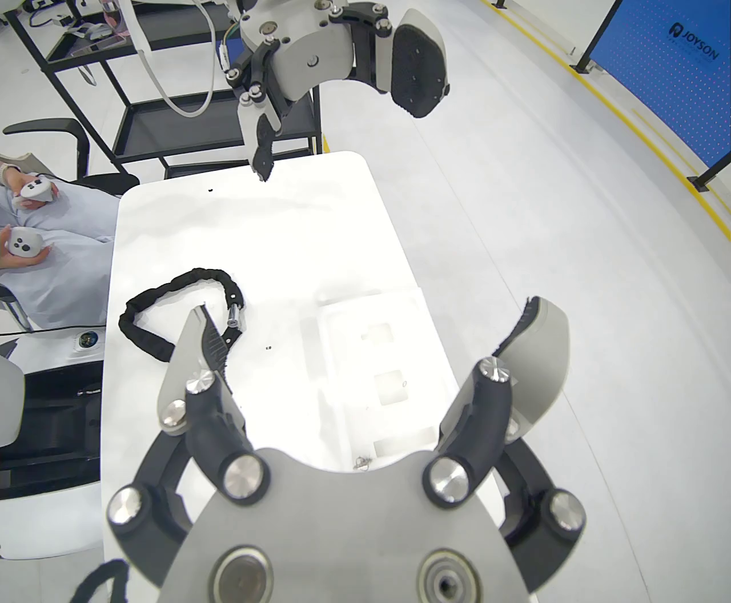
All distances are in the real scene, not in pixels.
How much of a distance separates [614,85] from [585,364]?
2777mm

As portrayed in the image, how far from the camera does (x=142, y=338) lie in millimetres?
468

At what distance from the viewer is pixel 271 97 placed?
18.4 centimetres

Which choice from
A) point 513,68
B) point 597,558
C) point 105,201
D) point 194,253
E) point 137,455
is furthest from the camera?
point 513,68

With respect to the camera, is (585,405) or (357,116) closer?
(585,405)

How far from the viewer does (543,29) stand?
252.0 cm

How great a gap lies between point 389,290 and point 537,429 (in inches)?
37.76

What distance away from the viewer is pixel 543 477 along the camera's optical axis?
77mm

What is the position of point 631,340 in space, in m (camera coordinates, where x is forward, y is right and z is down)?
(1.163, 1.271, 0.231)

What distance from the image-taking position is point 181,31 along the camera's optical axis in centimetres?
70.5

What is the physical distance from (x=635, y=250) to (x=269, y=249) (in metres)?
1.92

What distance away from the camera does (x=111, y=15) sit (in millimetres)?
711

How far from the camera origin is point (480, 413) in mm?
73

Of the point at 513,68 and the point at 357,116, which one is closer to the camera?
the point at 357,116

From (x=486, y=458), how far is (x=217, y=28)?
43.10 inches

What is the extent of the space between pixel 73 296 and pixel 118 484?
45.0 cm

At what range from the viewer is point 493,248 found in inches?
52.96

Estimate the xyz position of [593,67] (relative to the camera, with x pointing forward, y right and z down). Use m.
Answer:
(2.261, 2.215, -2.086)

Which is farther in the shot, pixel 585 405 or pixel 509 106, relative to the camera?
pixel 509 106

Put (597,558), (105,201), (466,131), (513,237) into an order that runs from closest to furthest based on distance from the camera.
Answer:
(105,201), (597,558), (513,237), (466,131)

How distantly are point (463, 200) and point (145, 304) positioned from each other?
147.8 centimetres

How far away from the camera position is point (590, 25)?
2100 millimetres

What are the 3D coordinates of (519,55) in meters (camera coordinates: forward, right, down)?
(2.264, 1.477, -2.114)
